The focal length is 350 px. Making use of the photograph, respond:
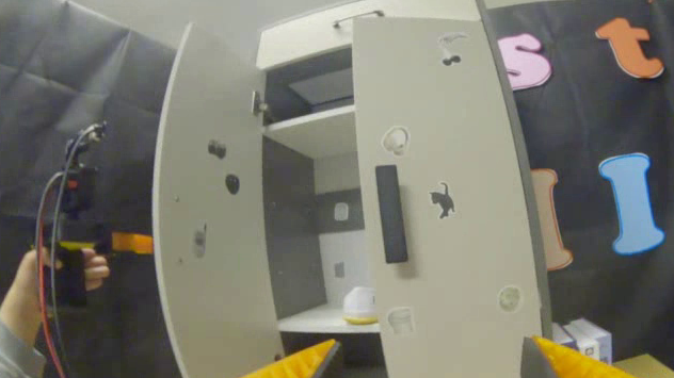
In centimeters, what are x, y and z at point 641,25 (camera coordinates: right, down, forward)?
(93.1, -65.7, 65.3)

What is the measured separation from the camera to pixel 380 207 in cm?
45.7

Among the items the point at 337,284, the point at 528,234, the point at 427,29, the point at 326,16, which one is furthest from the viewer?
the point at 337,284

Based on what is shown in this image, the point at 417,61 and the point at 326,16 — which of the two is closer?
the point at 417,61

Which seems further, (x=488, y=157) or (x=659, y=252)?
(x=659, y=252)

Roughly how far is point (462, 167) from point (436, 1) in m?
0.442

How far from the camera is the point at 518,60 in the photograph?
33.05 inches

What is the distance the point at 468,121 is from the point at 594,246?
593mm

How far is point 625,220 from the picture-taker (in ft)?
2.183

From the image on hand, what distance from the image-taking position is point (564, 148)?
76.1cm

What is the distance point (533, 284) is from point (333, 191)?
0.602 m

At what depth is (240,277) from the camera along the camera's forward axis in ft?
1.859

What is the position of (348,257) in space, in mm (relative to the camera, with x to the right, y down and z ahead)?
(25, 201, 877)

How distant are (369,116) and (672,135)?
889 mm

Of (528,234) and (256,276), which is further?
(256,276)

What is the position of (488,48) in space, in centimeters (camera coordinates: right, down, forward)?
(25.4, -29.2, 51.9)

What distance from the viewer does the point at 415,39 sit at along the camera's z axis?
53.1cm

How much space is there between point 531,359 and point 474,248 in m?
0.364

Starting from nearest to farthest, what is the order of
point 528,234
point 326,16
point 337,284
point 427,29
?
point 528,234, point 427,29, point 326,16, point 337,284

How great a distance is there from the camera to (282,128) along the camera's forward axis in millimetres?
728

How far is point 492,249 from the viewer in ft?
1.480

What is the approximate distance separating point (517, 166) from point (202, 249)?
508mm

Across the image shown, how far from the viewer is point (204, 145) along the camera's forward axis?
1.782ft
